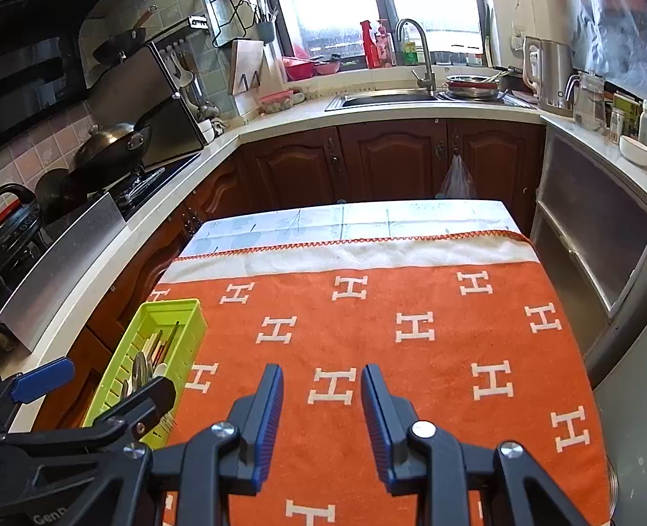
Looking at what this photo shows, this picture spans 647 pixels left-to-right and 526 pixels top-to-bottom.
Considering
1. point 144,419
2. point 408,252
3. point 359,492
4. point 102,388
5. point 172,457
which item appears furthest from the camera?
point 408,252

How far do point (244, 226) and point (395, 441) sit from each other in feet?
1.967

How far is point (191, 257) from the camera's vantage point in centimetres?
56.4

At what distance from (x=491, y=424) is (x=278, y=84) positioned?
1.512 meters

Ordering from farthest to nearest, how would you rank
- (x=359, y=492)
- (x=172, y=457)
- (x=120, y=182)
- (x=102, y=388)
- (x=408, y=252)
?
(x=120, y=182)
(x=408, y=252)
(x=102, y=388)
(x=359, y=492)
(x=172, y=457)

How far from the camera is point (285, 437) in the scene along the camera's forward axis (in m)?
0.264

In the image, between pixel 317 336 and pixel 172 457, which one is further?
pixel 317 336

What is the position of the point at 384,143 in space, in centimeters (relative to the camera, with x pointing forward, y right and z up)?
(95.0, 20.4, 40.7)

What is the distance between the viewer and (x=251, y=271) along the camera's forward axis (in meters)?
0.488

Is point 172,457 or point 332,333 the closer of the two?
point 172,457

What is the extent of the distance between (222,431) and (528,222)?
1301mm

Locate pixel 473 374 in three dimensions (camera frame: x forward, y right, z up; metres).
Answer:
(0.276, 0.161, -0.116)

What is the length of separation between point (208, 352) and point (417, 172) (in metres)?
0.904

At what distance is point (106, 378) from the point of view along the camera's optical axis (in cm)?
30.5

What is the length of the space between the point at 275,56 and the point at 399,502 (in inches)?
64.34

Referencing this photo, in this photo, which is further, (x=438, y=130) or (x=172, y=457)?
(x=438, y=130)

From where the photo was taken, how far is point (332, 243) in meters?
0.500

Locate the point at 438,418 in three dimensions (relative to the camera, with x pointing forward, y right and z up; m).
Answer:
(0.249, 0.114, -0.149)

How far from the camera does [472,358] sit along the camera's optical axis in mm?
292

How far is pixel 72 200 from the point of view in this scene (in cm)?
75.4

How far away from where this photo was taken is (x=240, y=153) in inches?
39.98

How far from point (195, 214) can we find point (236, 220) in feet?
0.621

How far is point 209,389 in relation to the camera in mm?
324
